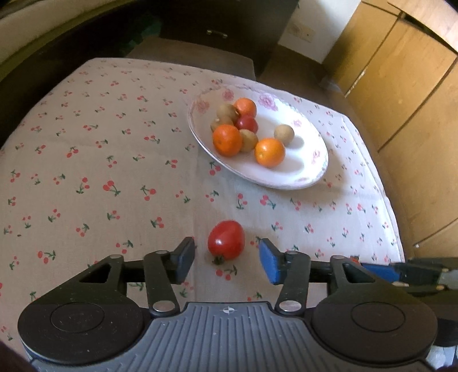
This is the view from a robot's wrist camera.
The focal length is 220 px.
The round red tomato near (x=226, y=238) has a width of 0.032 metres.
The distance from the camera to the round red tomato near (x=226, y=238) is 0.166 metres.
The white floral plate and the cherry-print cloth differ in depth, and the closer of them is the cherry-print cloth.
